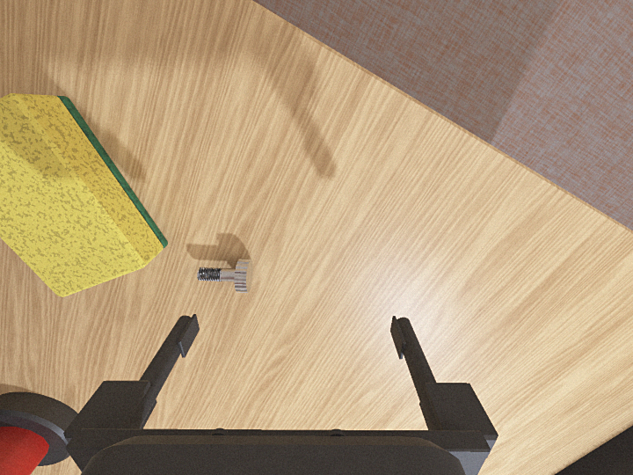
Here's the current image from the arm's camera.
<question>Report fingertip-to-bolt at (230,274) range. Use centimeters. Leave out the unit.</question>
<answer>6.8</answer>
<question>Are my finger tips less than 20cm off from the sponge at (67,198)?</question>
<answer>Yes</answer>
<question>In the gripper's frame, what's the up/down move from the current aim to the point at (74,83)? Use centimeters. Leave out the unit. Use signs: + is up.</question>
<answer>11.6</answer>
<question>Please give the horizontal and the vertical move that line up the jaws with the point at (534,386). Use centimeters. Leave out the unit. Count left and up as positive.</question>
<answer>(-22.8, -14.7)</answer>
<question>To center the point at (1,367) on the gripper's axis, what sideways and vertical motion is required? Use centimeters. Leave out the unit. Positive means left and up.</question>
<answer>(27.2, -10.8)</answer>
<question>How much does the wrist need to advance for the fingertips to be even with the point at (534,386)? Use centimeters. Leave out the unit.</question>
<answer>6.7</answer>
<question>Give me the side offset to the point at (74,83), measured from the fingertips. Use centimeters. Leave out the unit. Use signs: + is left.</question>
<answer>12.4</answer>
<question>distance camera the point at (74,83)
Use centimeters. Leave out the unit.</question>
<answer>15.2</answer>
